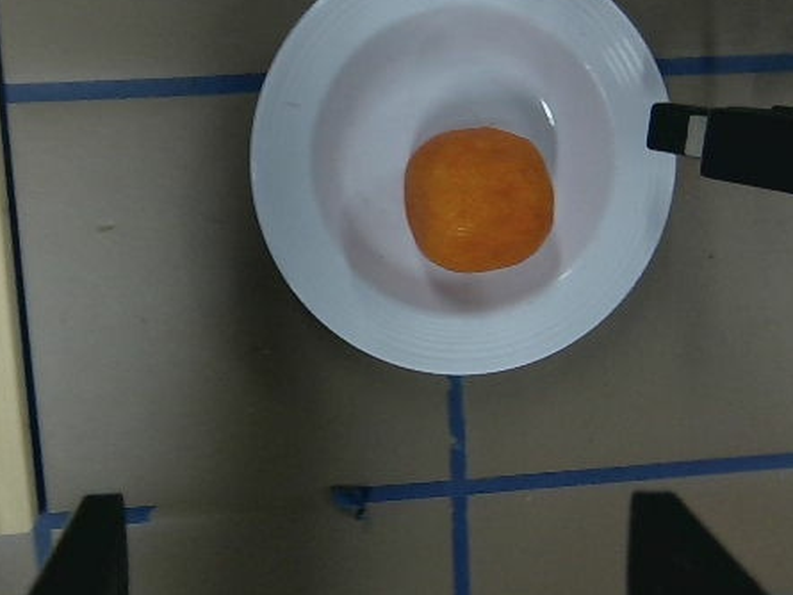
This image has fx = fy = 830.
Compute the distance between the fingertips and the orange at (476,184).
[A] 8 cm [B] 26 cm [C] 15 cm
B
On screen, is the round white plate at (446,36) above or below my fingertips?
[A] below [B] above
B
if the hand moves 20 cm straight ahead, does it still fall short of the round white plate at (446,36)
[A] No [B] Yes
B
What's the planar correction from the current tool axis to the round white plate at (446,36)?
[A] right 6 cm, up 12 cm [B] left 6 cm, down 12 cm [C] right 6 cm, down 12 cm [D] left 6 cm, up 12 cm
A
